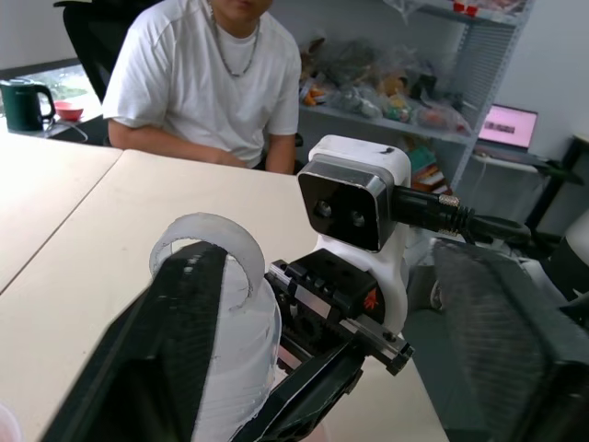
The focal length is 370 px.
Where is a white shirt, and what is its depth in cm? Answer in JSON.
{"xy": [207, 74], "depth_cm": 87.9}
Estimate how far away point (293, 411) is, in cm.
12.6
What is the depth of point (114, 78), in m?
0.829
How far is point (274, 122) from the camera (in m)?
1.075
